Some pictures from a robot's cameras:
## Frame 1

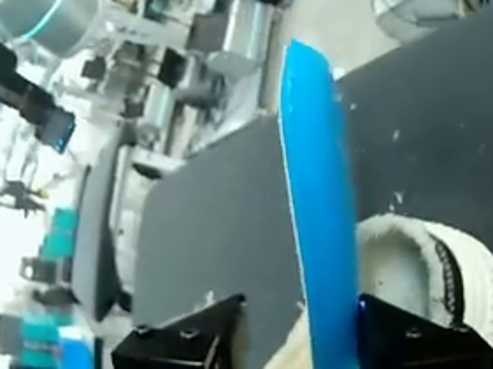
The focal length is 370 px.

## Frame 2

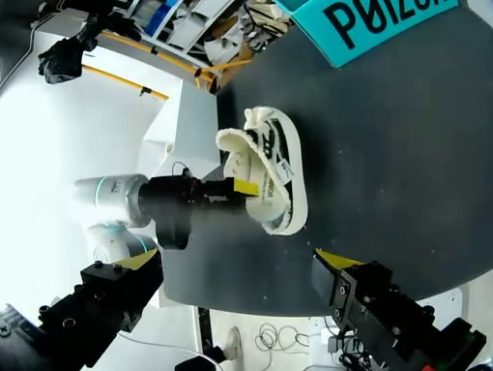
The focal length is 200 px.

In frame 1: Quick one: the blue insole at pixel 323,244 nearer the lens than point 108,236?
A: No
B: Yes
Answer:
B: Yes
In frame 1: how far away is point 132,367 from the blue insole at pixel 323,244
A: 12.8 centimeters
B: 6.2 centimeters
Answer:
B: 6.2 centimeters
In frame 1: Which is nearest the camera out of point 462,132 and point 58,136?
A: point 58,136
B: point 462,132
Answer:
B: point 462,132
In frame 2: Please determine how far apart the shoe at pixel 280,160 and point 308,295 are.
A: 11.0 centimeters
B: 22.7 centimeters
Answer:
B: 22.7 centimeters
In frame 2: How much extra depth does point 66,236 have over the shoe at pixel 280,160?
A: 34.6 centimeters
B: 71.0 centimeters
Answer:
B: 71.0 centimeters
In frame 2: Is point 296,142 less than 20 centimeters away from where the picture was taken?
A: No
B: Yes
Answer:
A: No
